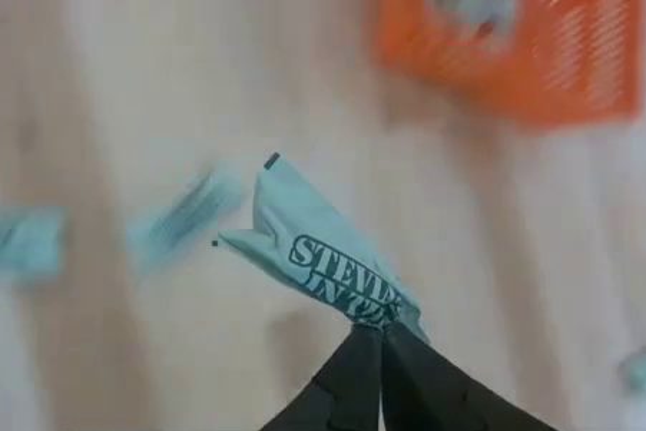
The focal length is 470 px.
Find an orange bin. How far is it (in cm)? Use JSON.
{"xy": [572, 30], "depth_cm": 29.0}
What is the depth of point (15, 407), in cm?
17.1
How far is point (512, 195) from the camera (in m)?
0.28
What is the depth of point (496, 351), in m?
0.26
